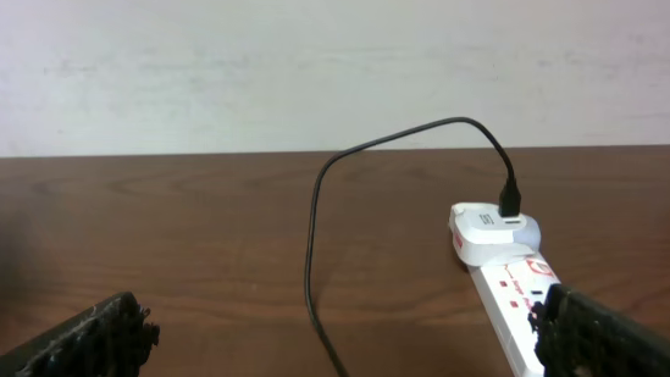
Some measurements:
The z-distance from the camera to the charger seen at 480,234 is 0.333 metres.
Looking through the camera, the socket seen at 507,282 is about 0.321 metres away.
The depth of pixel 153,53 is 0.562 metres.
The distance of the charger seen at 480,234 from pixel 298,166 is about 0.311 metres.
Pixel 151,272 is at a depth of 0.386 metres.
